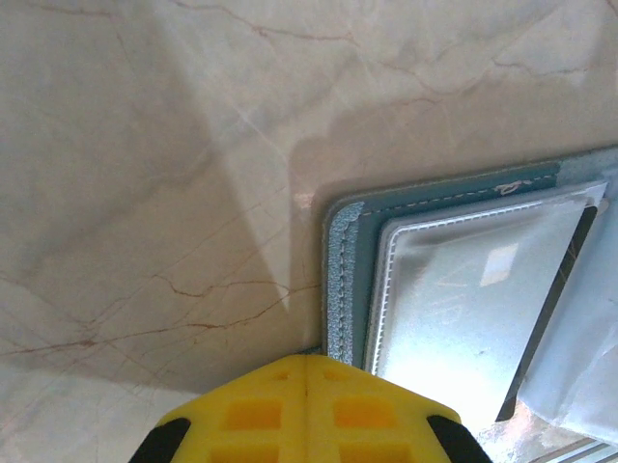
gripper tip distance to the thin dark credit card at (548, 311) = 7.6cm.
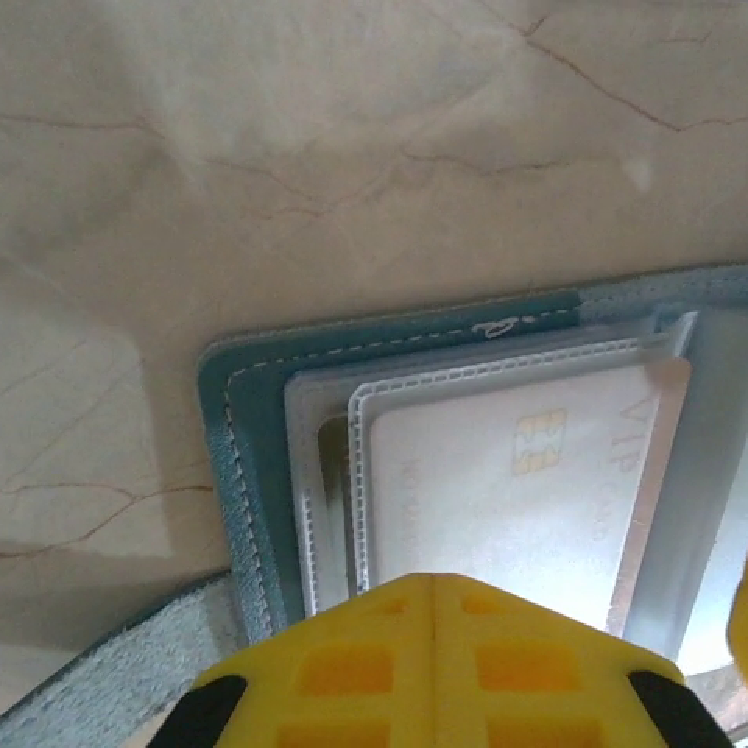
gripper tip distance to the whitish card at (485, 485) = 2.0cm.
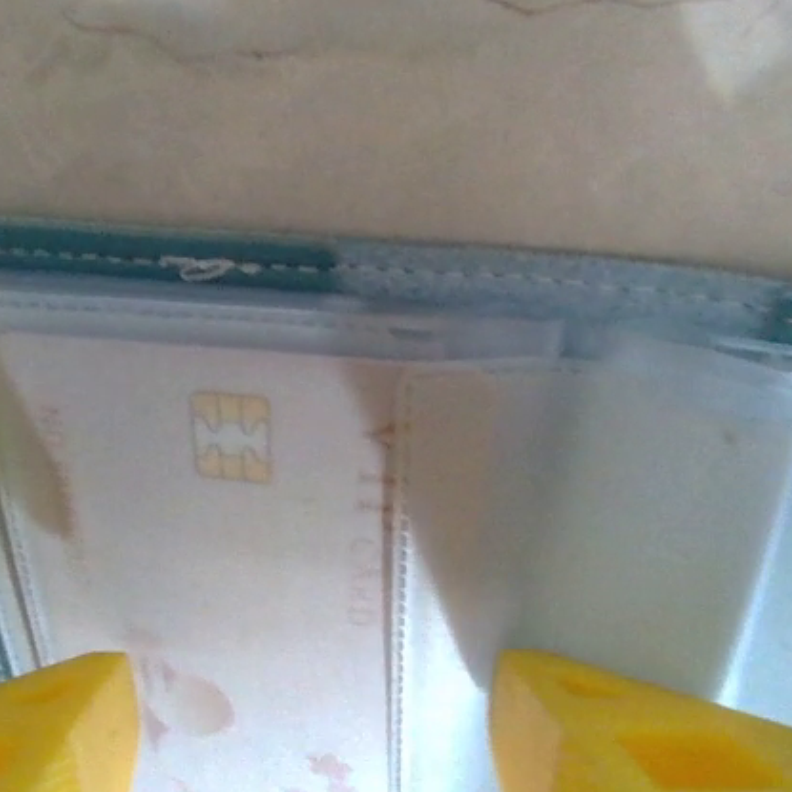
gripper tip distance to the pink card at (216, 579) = 1.8cm.
